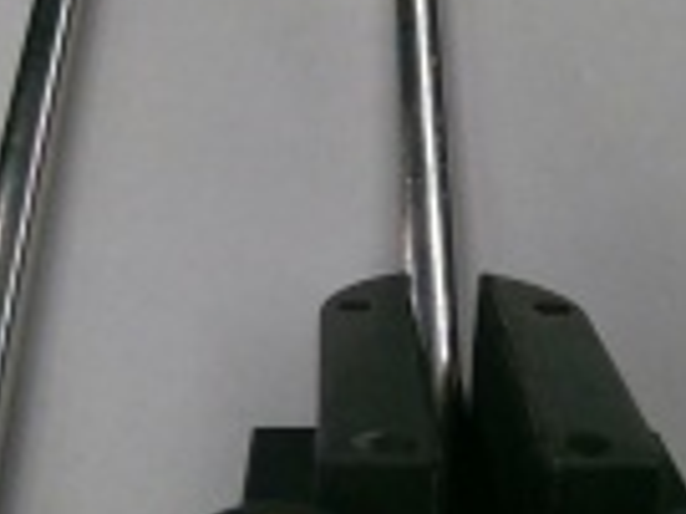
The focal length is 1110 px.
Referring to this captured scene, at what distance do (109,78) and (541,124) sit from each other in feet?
0.16

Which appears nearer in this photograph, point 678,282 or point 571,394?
point 571,394

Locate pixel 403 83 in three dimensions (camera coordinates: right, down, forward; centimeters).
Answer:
(0.7, -2.0, 12.8)

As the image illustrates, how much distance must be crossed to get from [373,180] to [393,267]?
0.01 meters

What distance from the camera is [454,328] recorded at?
0.322ft

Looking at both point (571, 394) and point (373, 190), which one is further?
point (373, 190)

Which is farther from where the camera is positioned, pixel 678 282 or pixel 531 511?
pixel 678 282

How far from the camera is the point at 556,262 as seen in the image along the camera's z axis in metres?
0.12

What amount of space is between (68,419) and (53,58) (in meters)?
0.04

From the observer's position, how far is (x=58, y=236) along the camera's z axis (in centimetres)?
12.0

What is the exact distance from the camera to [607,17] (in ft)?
0.43

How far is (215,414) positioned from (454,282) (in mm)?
28

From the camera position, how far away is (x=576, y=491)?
0.07 metres

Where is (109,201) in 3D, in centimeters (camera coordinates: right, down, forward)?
(-2.6, -0.6, 12.2)

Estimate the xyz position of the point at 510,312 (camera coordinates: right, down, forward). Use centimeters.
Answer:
(1.4, 0.5, 9.2)

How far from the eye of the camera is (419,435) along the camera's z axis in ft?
0.25

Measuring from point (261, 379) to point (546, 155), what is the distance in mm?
41

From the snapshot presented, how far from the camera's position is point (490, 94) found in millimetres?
127

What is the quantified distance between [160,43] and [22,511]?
5.6 centimetres

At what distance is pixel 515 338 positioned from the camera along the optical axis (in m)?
0.09

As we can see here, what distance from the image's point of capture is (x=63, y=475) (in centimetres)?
11.0
